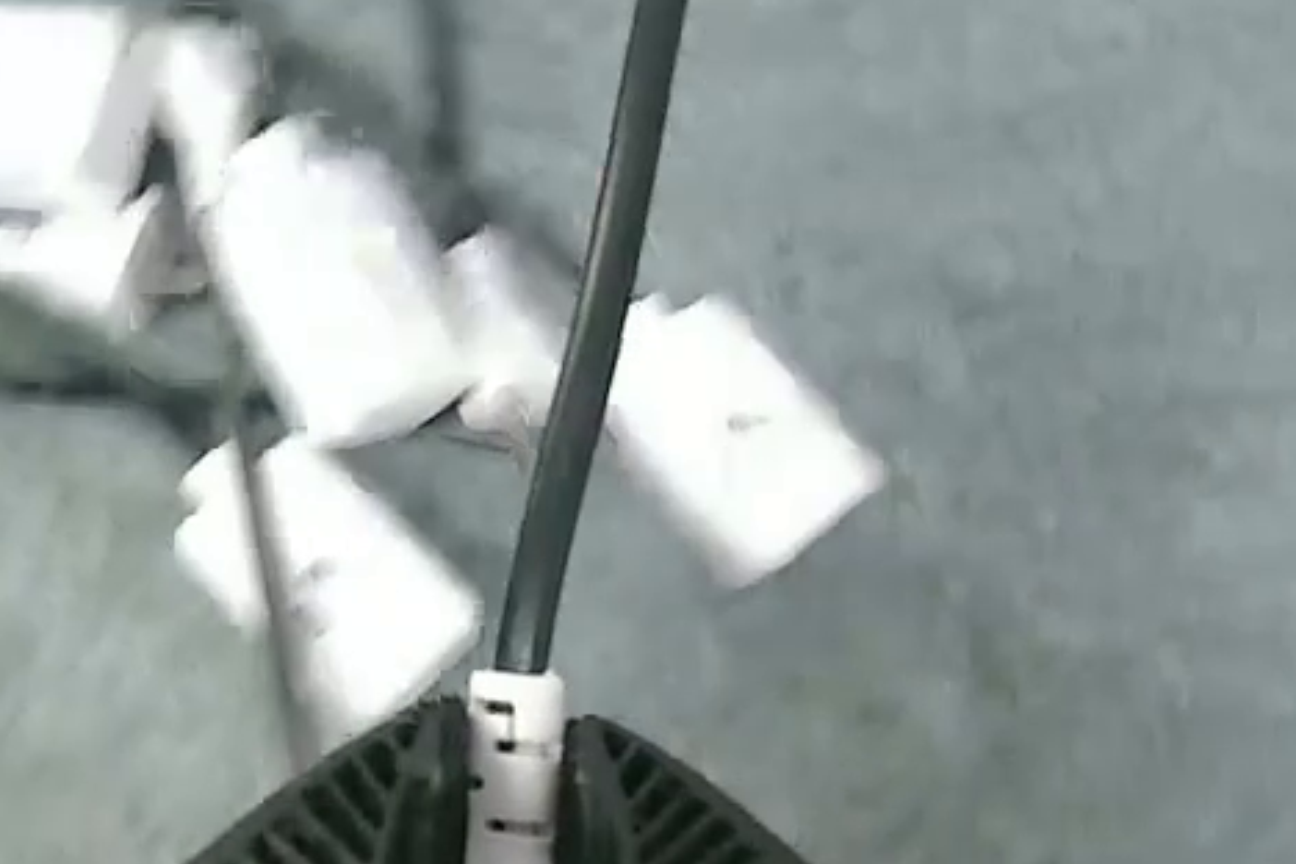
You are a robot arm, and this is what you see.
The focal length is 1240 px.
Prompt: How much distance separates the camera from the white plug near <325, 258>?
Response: around 21.8 cm

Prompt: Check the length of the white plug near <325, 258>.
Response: around 5.9 cm

